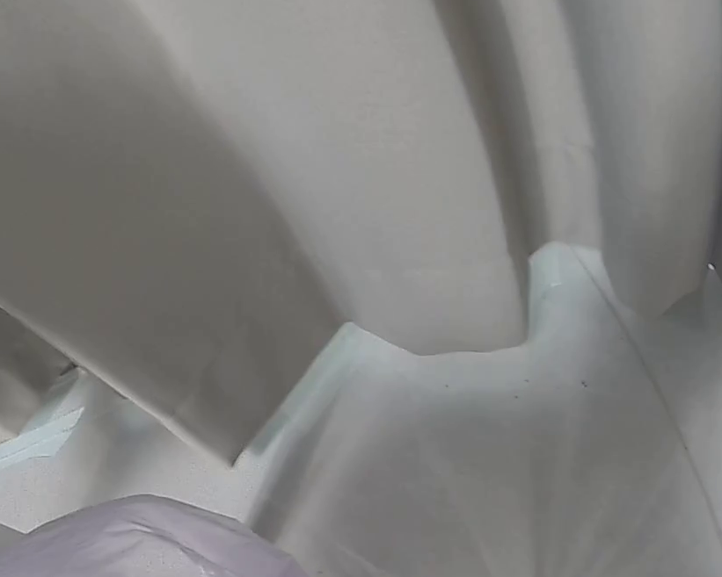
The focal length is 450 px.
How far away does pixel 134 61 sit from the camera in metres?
0.209

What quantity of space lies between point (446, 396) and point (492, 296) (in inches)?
3.60

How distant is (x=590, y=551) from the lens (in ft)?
0.739

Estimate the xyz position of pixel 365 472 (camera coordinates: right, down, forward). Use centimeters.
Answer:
(0.7, 12.8, 30.6)

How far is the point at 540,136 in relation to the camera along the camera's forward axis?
285 mm

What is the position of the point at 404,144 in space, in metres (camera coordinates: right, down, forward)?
(0.020, -0.063, 0.208)

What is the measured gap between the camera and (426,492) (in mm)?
283

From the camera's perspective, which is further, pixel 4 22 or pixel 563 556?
pixel 563 556

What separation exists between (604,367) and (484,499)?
12.1 cm

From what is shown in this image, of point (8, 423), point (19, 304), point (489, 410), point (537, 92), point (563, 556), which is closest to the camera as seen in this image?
point (19, 304)

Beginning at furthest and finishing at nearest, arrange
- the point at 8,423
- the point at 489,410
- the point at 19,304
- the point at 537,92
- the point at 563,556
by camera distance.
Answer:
the point at 8,423 > the point at 489,410 > the point at 537,92 > the point at 563,556 > the point at 19,304

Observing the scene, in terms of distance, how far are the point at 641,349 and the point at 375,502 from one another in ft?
0.687

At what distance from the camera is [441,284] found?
27.3 cm

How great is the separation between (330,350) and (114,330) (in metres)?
0.192

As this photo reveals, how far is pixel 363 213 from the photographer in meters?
0.254

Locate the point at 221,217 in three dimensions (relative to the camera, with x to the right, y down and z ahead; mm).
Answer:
(-81, -45, 268)

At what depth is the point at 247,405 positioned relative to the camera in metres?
0.321

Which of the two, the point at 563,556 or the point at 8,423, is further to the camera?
the point at 8,423

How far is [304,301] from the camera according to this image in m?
0.333

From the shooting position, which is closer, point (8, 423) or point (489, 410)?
point (489, 410)

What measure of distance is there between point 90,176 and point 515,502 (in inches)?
11.94

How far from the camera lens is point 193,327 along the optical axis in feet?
0.899

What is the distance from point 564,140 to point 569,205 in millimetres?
52
